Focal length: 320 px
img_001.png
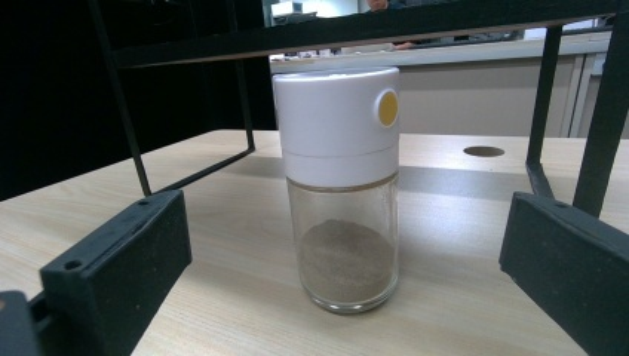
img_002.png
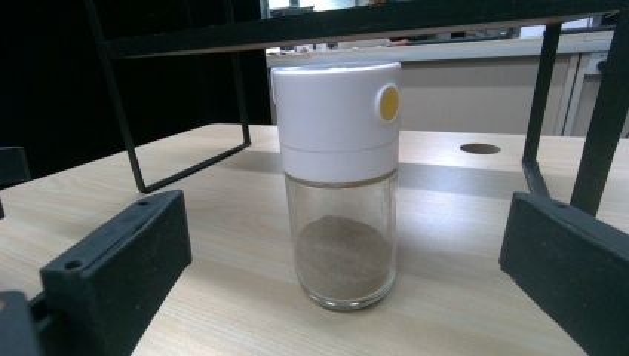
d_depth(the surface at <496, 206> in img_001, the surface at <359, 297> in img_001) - 13 cm
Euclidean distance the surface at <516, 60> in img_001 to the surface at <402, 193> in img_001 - 140 cm
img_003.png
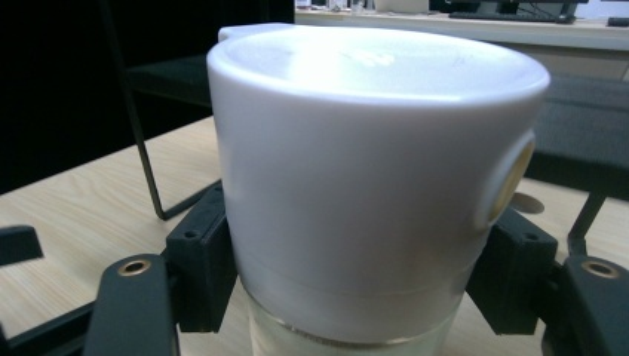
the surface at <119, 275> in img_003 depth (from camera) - 7 cm
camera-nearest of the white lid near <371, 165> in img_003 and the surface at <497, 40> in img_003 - the white lid near <371, 165> in img_003
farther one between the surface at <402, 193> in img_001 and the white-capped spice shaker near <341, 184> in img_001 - the surface at <402, 193> in img_001
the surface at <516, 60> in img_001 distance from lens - 142 cm
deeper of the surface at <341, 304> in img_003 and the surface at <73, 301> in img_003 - the surface at <73, 301> in img_003
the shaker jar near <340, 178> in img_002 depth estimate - 19 cm
